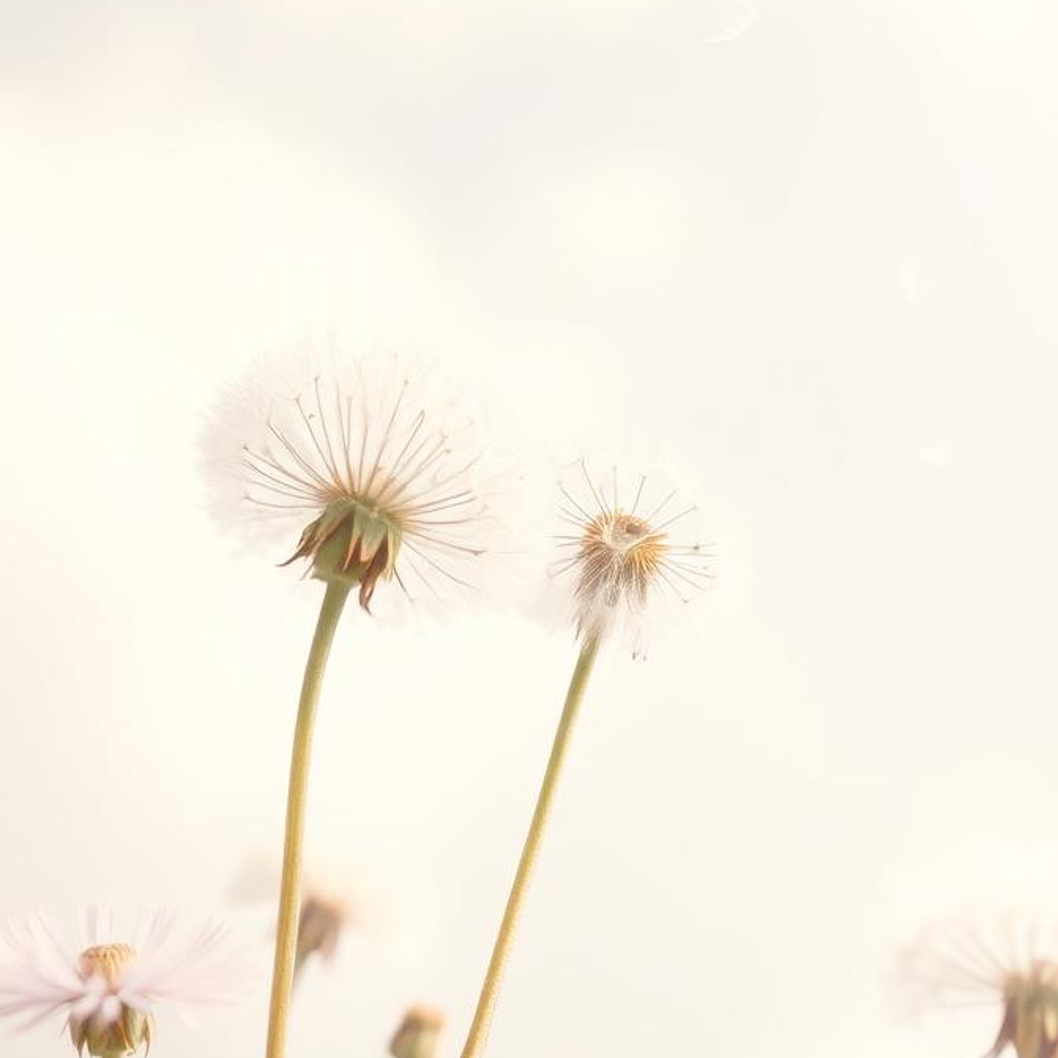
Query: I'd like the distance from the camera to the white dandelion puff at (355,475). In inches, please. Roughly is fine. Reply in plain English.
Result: The white dandelion puff at (355,475) has a depth from the camera of 13 inches.
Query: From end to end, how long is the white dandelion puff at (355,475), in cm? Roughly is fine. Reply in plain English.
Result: End to end, the white dandelion puff at (355,475) spans about 4 centimetres.
